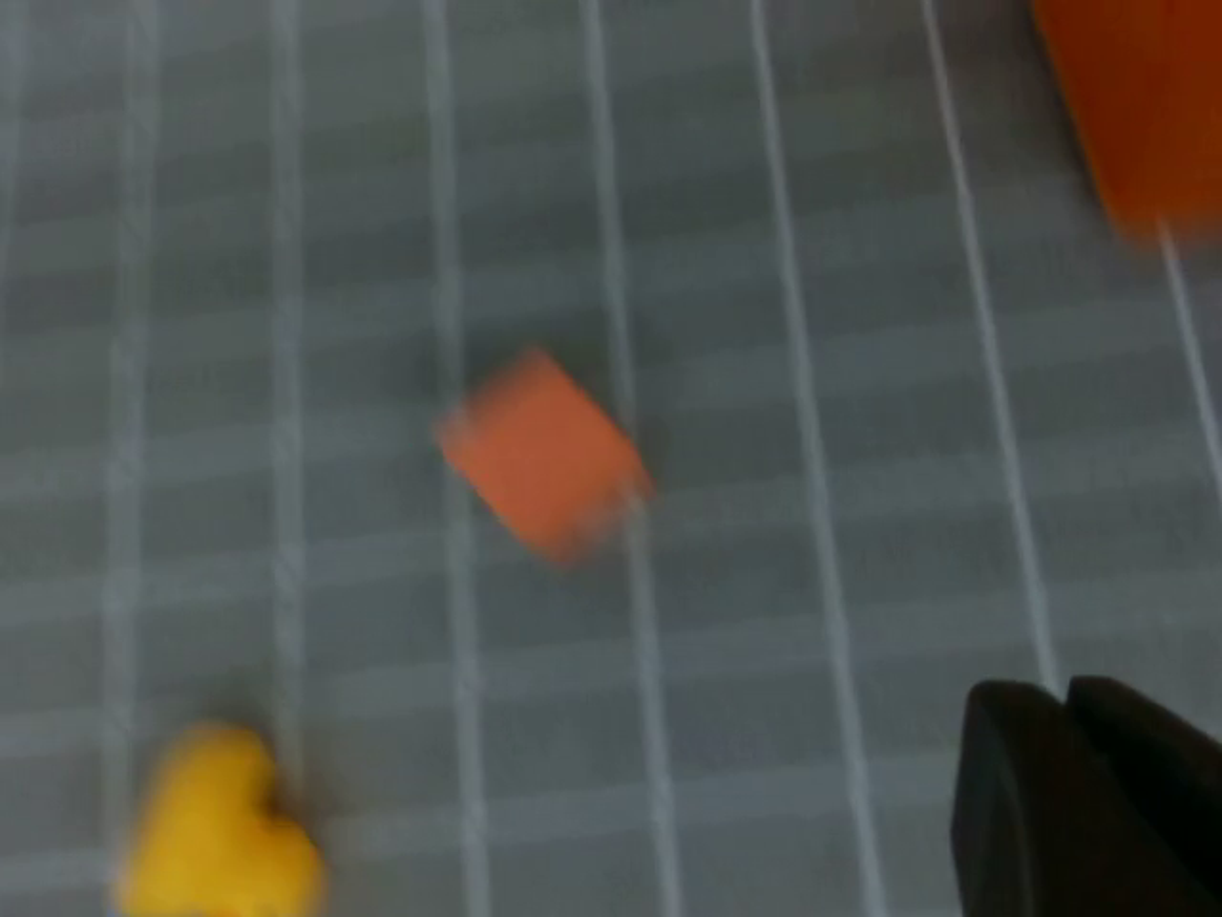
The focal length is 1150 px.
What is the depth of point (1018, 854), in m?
0.089
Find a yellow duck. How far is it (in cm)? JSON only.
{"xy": [214, 854], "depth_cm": 27.9}
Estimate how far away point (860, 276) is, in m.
0.320
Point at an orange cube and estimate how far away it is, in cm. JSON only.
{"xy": [531, 444], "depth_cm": 28.4}
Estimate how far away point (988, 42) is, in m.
0.332
